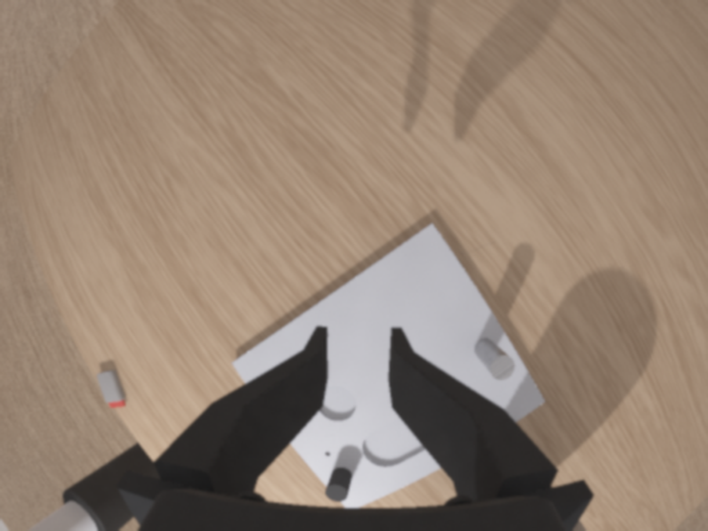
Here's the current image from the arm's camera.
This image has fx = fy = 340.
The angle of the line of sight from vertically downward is 8°.
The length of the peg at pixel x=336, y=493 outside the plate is 24 mm.
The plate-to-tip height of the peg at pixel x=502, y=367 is 43 mm.
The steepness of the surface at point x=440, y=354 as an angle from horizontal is 0°.
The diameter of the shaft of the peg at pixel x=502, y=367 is 15 mm.
